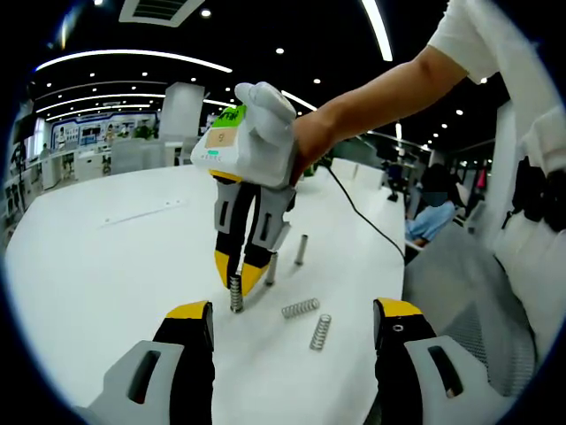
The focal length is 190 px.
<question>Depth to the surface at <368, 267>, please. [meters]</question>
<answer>About 0.367 meters</answer>
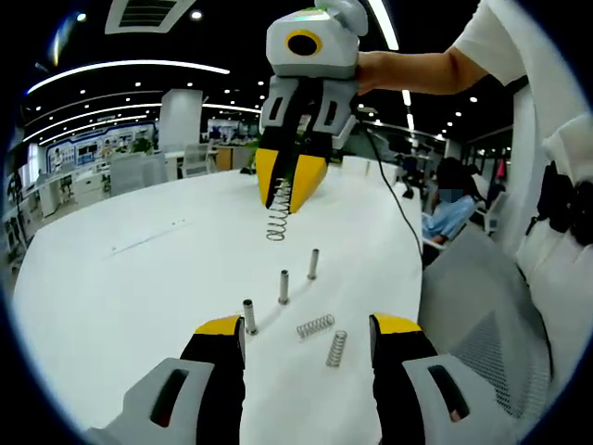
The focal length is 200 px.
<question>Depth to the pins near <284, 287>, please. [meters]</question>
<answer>About 0.274 meters</answer>
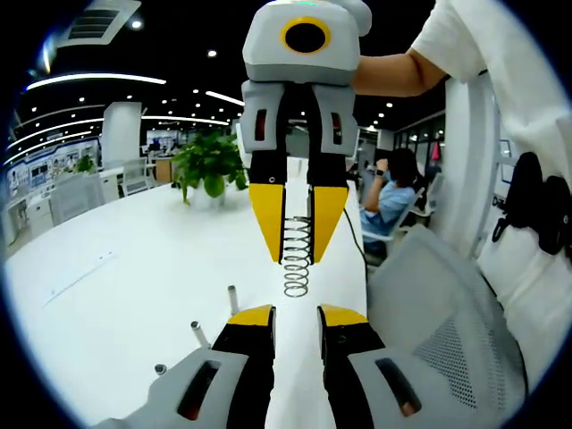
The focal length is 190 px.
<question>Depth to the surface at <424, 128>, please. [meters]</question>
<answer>About 3.444 meters</answer>
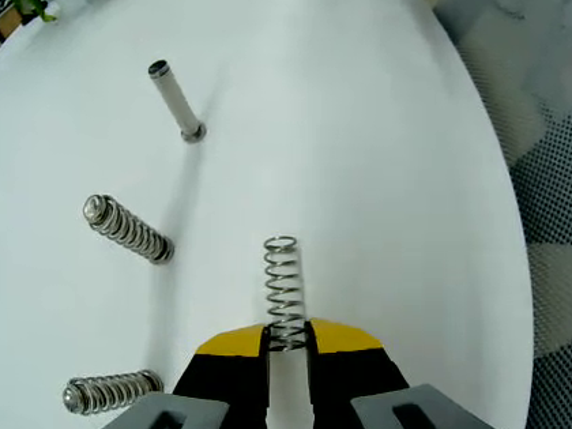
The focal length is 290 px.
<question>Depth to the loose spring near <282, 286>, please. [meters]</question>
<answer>About 0.137 meters</answer>
